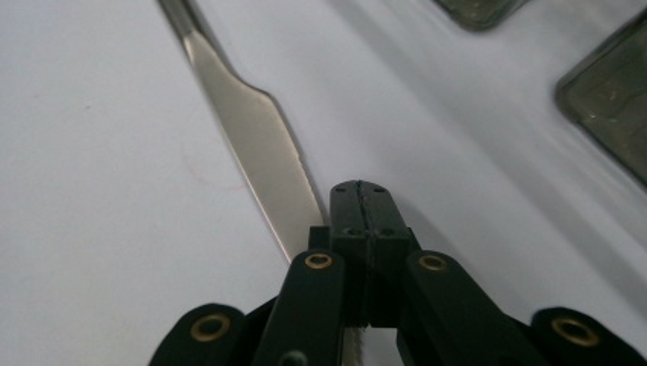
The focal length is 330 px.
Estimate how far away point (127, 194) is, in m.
0.119
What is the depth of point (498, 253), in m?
0.106
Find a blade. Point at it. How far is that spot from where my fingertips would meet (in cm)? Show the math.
Where the fingertips would meet: at (349, 202), depth ~ 11.2 cm
Blade: at (247, 112), depth ~ 12.3 cm
Ahead = object depth - fingertip depth = 12.3 - 11.2 = 1.1 cm
Right of the fingertips ~ -3.7 cm
Down from the fingertips ~ -3.3 cm
Straight-line distance = sqrt(ahead**2 + right**2 + down**2) = sqrt(1.1**2 + (-3.7)**2 + (-3.3)**2) = 5.1 cm
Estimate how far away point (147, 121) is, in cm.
12.5
